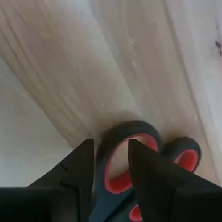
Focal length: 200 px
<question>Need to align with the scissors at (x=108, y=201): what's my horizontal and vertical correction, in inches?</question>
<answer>left 0.1 inches, down 1.6 inches</answer>
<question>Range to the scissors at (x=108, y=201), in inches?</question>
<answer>4.9 inches</answer>
